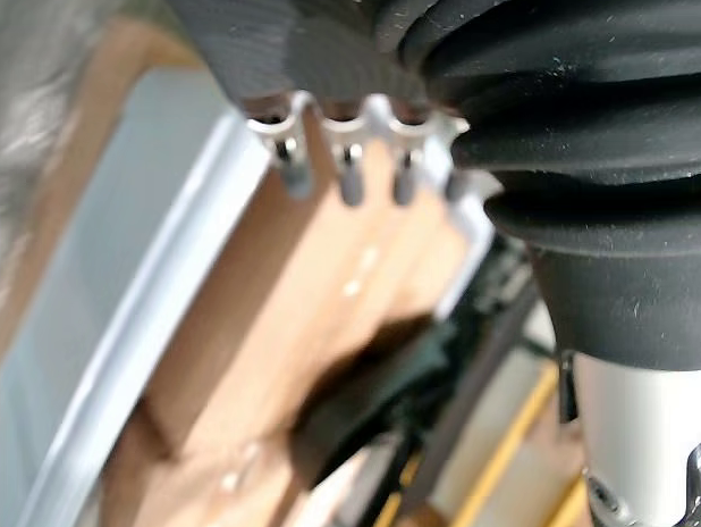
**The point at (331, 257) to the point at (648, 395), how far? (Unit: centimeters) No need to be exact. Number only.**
20

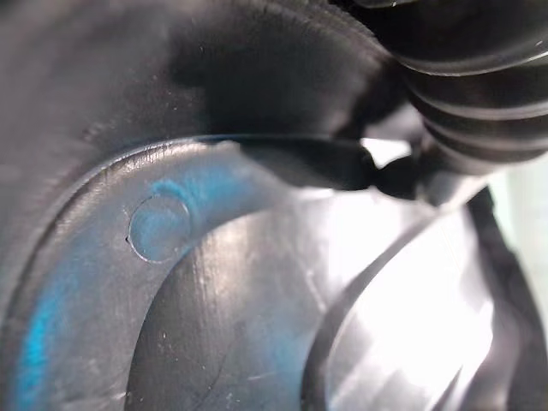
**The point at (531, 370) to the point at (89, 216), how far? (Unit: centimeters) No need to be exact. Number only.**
23

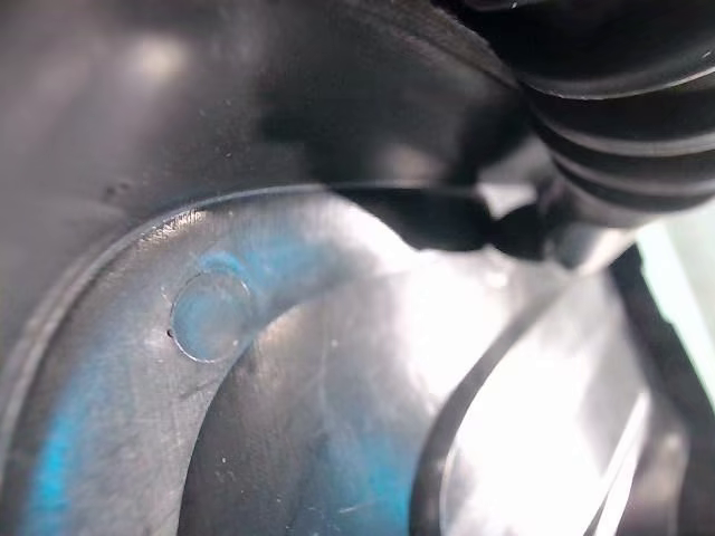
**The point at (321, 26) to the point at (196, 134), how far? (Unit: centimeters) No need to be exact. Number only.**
3

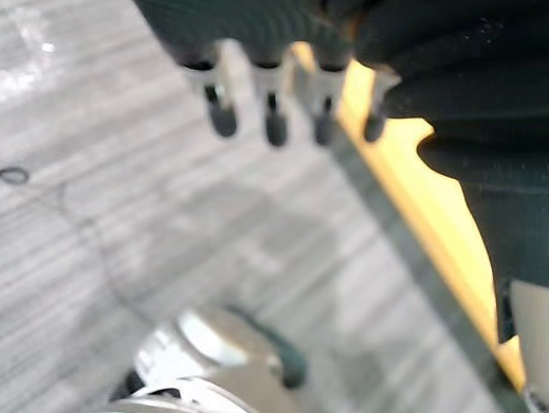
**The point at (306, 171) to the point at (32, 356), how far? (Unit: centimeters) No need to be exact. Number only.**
54

